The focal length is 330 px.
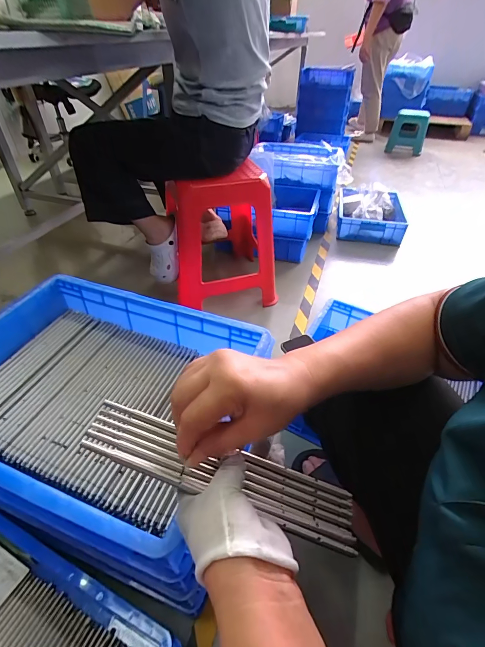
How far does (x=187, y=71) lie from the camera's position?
745mm

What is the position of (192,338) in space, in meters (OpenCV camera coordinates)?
(-0.082, 0.025, 0.542)

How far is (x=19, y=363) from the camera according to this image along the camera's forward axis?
0.511 meters

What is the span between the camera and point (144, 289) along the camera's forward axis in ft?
4.099

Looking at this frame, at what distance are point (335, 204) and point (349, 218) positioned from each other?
437 millimetres

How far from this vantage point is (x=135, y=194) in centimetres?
93.4

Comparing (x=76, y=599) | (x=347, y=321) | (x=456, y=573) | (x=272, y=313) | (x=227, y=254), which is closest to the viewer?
(x=456, y=573)

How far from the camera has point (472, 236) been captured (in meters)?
1.985

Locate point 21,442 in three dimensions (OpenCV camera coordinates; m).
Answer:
(-0.284, 0.152, 0.426)

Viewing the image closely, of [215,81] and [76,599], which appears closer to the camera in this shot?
[76,599]

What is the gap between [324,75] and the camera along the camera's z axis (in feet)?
7.731

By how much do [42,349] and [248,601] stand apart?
19.05 inches

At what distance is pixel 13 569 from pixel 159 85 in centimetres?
266.5

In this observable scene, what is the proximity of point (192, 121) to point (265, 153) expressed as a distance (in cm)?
71.2

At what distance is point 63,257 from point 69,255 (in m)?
0.028

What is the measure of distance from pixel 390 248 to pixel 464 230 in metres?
0.905

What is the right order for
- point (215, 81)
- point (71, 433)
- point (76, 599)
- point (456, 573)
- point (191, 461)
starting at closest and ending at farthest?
point (456, 573)
point (191, 461)
point (71, 433)
point (76, 599)
point (215, 81)

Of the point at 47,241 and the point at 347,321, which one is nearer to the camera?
the point at 347,321

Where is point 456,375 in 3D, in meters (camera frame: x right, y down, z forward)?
(0.232, 0.056, 0.359)

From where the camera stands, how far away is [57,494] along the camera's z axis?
0.316 m

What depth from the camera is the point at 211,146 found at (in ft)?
2.683

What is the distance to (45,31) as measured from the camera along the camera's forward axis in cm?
49.8

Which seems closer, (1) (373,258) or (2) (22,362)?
(2) (22,362)
